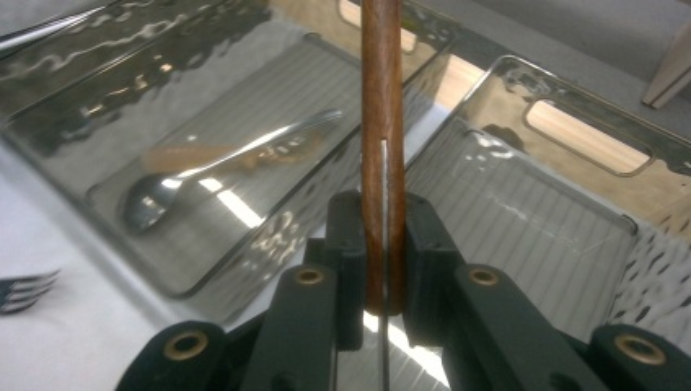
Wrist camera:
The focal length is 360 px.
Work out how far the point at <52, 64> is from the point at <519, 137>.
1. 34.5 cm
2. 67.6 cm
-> 1
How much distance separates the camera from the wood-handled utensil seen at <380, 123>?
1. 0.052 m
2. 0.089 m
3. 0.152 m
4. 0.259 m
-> 2
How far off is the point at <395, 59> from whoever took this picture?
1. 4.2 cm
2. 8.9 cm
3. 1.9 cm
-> 2
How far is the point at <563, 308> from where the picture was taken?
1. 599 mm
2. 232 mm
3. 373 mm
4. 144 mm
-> 2
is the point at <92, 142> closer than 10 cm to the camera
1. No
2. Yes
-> 1
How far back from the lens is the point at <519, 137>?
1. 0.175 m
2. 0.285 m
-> 2
